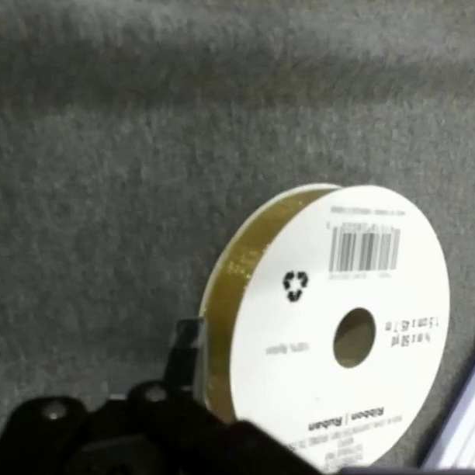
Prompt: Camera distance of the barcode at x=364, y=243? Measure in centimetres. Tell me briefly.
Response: From the viewpoint of this photo, the barcode at x=364, y=243 is 18.4 centimetres away.

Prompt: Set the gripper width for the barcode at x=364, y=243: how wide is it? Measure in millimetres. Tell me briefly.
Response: The true width of the barcode at x=364, y=243 is 16 millimetres.

